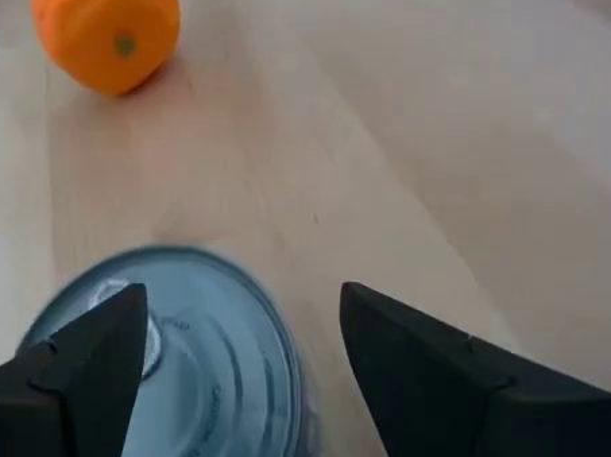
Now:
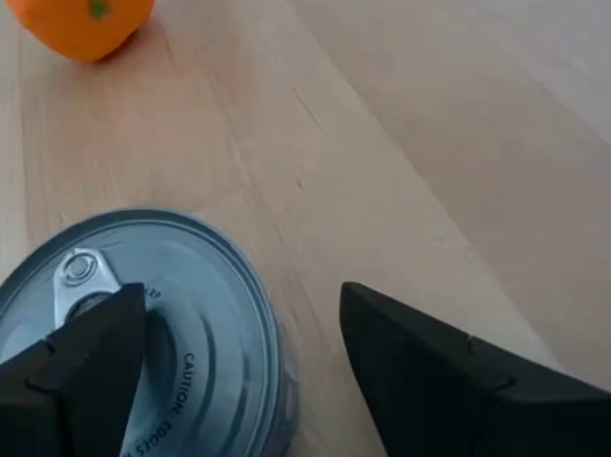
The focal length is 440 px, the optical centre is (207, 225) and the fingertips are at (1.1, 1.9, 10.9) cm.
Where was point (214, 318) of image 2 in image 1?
[239, 349]
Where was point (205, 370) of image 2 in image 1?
[232, 401]
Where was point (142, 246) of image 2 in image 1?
[170, 279]
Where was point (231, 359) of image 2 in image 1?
[256, 390]
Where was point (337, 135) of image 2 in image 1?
[349, 171]
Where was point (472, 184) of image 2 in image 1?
[476, 220]
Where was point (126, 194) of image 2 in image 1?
[149, 225]
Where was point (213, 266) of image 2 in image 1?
[237, 299]
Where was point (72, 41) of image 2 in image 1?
[99, 76]
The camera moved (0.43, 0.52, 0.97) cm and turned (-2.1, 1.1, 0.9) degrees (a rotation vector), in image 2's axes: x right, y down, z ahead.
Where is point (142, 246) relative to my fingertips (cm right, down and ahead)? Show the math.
In image 1: (170, 279)
Lens distortion: small
With the camera's turn undone = (170, 279) rotated by (2.1, -1.1, -0.9) degrees = (162, 263)
Disparity in x = 162 − 142 = 20 px
Pixels from centre = 162 − 207 = -45 px
Depth = (focal length × move right − pixels from centre × move ahead) / disparity = (440 × 0.43 − (-45) × 0.97) / 20 = (189.2 − (-43.65)) / 20 = 232.85 / 20 = 11.6 cm
Right of the camera = (x − centre x) × depth / focal length = (142 − 207) × 11.6 / 440 = -1.7 cm
Down from the camera = (y − centre y) × depth / focal length = (246 − 225) × 11.6 / 440 = 0.6 cm
From the fingertips = (right, down, depth) − fingertips = (-1.7, 0.6, 11.6) − (1.1, 1.9, 10.9) = (-2.8, -1.3, 0.7) cm
Is that point where the fingertips would close? maybe
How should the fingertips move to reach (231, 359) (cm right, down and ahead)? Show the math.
In image 1: (256, 390)
Lens distortion: small, but there's too little parallax to triangulate reliably
Estimated depth ≈ 10.0 cm
Right of the camera = (x − centre x) × depth / focal length = (231 − 207) × 10.0 / 440 = 0.5 cm
Down from the camera = (y − centre y) × depth / focal length = (359 − 225) × 10.0 / 440 = 3.0 cm
From the fingertips = (right, down, depth) − fingertips = (0.5, 3.0, 10.0) − (1.1, 1.9, 10.9) = (-0.6, 1.1, -0.9) cm
Is that point where the fingertips would close? yes
